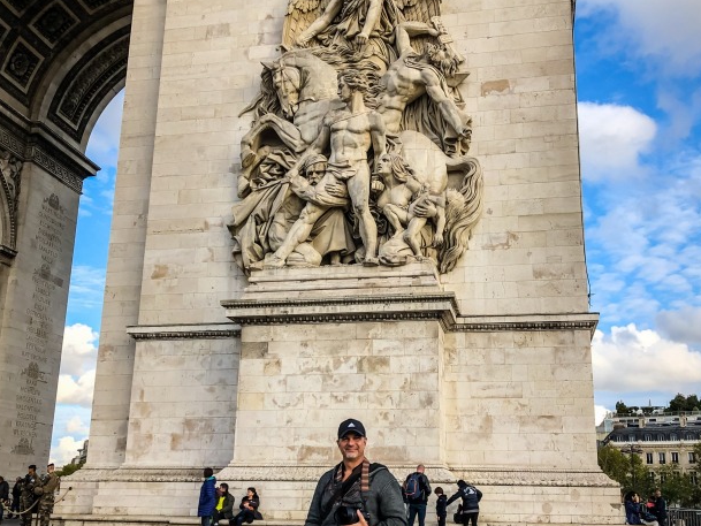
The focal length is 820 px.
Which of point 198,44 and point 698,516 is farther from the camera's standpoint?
point 698,516

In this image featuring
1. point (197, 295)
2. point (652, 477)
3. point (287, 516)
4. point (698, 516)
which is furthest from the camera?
point (652, 477)

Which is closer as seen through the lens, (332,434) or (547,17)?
(332,434)

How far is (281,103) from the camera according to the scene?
17.3 m

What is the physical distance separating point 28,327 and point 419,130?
50.6 feet

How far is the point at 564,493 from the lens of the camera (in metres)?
14.2

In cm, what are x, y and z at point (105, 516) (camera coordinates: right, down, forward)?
(-464, 479, 1537)

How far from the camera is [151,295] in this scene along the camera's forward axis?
17.2 metres

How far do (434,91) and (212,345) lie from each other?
677 centimetres

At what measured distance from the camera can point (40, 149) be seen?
27337 millimetres

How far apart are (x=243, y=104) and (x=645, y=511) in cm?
1298

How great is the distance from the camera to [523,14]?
17314 millimetres

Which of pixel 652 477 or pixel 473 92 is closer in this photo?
pixel 473 92

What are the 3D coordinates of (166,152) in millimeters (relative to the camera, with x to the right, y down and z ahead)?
(-4088, -2451, 18187)

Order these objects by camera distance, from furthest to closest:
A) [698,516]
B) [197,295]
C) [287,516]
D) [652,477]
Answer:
1. [652,477]
2. [698,516]
3. [197,295]
4. [287,516]

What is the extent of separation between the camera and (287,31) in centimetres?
1800

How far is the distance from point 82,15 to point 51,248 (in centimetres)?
792

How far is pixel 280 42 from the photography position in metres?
18.3

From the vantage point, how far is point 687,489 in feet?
232

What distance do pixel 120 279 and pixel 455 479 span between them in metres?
8.57

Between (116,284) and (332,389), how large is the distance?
6.09 metres

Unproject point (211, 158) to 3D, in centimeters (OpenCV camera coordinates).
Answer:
(-304, -229, 1790)

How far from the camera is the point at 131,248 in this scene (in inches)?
715
